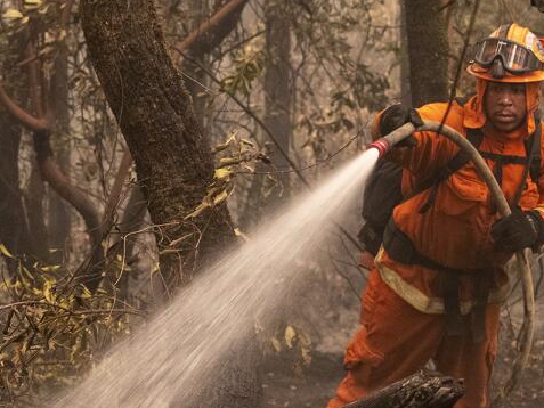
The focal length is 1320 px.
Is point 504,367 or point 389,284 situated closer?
point 389,284

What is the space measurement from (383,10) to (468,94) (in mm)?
10186

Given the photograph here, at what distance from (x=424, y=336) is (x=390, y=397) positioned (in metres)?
1.87

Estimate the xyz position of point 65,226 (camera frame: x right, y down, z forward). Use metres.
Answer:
(-1.78, 0.19, 11.29)

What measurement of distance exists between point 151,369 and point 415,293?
1274mm

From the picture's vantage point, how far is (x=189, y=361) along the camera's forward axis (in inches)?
236

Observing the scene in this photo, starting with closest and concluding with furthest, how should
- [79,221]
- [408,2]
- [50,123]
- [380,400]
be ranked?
[380,400] < [408,2] < [50,123] < [79,221]

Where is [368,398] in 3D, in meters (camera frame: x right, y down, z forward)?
(0.33, 0.66, 4.52)

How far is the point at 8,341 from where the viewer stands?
5.95 metres

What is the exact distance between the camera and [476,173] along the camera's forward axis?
5930 mm

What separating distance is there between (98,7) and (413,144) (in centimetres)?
148

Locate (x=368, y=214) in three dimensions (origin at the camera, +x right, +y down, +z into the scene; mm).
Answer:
(459, 52, 6313)

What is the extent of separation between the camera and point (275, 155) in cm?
1225

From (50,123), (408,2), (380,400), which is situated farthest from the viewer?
(50,123)

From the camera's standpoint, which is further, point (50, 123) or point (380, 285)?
point (50, 123)

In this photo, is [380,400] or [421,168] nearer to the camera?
[380,400]

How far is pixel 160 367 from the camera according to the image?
6.02m

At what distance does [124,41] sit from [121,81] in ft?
0.57

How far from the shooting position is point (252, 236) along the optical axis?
22.2ft

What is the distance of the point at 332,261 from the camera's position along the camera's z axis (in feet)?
35.0

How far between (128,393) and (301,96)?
240 inches

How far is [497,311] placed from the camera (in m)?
6.36

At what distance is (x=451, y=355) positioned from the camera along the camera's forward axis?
639 cm
